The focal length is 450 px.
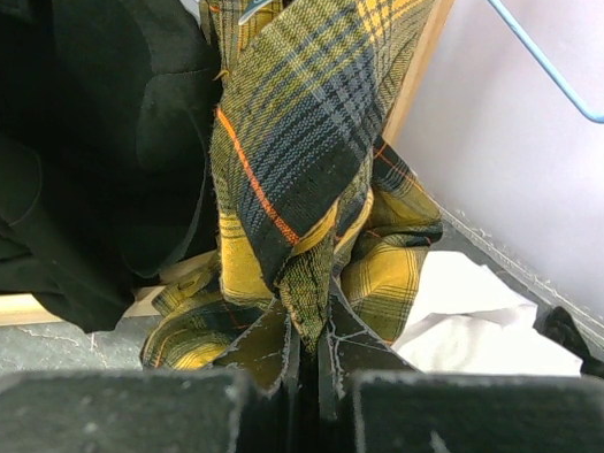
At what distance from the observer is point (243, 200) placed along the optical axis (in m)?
0.099

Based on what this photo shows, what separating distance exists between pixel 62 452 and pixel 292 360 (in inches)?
2.09

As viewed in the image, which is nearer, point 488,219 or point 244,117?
point 244,117

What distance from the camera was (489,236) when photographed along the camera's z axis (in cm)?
56.0

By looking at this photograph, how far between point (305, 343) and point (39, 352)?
0.473 m

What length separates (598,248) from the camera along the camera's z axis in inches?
18.10

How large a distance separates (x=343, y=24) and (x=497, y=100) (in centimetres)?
40.5

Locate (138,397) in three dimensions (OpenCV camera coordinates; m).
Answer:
(-0.012, 0.013, 0.033)

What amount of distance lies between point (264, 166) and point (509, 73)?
39.7 cm

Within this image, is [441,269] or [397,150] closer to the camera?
[441,269]

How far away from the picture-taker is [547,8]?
1.161 ft

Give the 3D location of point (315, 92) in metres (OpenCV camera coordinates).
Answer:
(0.003, -0.025, 0.085)

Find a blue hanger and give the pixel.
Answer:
(571,76)

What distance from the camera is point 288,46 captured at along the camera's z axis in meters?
0.085

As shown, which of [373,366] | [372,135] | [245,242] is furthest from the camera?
[245,242]

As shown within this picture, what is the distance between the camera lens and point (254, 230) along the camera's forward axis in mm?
100

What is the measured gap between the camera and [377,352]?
0.276ft

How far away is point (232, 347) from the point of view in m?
0.089
